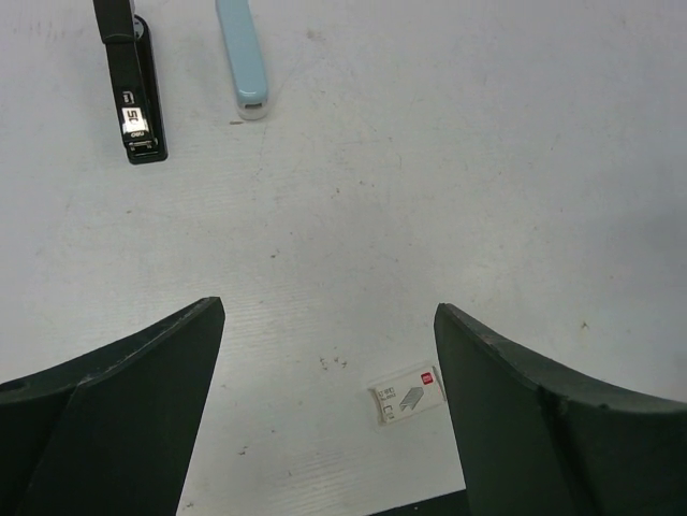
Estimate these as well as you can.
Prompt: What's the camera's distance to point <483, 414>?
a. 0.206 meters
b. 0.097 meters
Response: b

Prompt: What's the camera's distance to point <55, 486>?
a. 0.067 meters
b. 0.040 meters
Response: a

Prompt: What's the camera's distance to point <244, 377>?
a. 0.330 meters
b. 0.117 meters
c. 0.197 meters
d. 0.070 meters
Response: a

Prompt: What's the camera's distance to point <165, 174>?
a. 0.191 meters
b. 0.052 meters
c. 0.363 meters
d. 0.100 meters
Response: c

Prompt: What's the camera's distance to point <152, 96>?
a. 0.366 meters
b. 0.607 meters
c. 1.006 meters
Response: a

